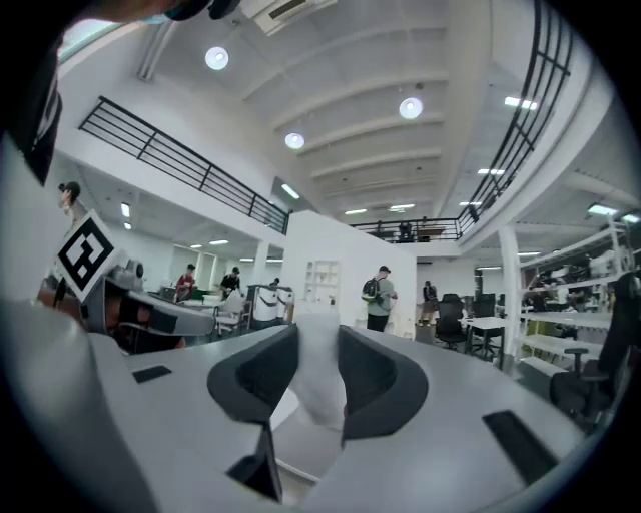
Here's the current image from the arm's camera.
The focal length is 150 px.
In camera coordinates, the surface at (x=431, y=338) has a depth of 2.85 metres.
A straight line from the surface at (x=427, y=193) to the surface at (x=328, y=238) would be 5.77 metres long.
Between the surface at (x=427, y=193) and the surface at (x=427, y=319), the greater distance from the camera belongs to the surface at (x=427, y=193).
The Euclidean distance from the surface at (x=349, y=204) to the surface at (x=431, y=338) measures 7.18 metres.
The surface at (x=328, y=238) sits 4.21 metres from the camera.
The estimated depth of the surface at (x=332, y=262) from the camera is 3.98 metres.
